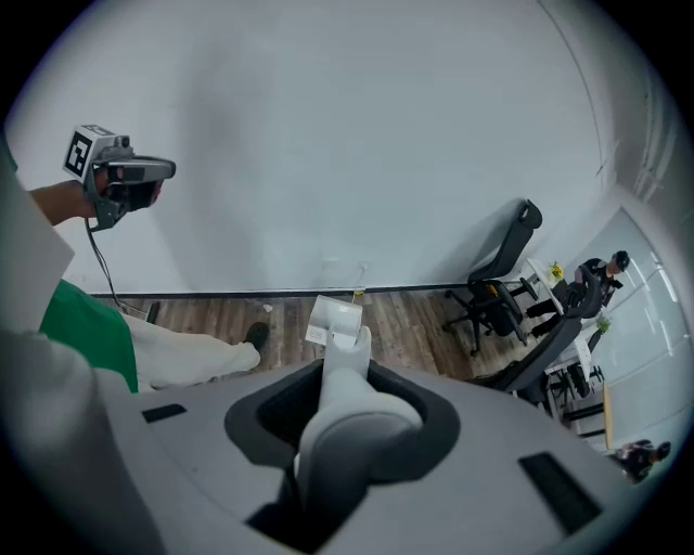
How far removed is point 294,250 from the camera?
0.860 meters

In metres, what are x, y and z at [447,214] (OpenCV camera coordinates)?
(0.569, -0.360, 0.810)

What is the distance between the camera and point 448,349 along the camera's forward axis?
117.4 cm

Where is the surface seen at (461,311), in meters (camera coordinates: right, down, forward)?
(1.155, 0.346, 1.438)

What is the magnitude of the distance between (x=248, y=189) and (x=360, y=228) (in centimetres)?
54.5

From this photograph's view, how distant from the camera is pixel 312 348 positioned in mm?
1005

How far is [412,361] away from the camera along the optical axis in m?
1.076

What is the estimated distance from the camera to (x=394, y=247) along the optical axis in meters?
0.972

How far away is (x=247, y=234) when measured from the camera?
2.352 ft

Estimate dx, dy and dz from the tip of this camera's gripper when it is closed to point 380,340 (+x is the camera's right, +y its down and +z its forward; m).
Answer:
(0.247, 0.407, 1.021)

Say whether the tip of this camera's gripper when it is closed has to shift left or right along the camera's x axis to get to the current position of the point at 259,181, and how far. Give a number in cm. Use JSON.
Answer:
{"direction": "left", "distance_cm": 33.3}

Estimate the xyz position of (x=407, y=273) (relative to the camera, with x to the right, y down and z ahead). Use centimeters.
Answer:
(46.7, -2.9, 122.2)

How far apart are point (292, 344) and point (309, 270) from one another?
494mm

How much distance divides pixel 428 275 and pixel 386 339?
0.643m

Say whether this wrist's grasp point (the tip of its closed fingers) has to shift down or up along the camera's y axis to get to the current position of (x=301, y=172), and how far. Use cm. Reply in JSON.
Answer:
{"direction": "up", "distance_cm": 45.4}

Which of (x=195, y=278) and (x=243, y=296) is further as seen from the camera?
(x=243, y=296)

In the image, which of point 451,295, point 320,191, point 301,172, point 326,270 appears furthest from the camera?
point 451,295

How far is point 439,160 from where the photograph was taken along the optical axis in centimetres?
56.5

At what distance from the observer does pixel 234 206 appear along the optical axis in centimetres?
59.0

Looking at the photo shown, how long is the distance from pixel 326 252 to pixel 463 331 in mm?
1425

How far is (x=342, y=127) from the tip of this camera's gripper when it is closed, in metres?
0.659

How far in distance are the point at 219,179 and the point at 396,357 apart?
1407mm

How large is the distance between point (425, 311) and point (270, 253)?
1.301 meters

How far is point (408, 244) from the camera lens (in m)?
0.970

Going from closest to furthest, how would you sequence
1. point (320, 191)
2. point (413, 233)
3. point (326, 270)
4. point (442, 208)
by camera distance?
point (320, 191)
point (442, 208)
point (413, 233)
point (326, 270)

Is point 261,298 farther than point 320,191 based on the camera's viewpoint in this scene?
Yes

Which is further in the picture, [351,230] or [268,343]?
[268,343]
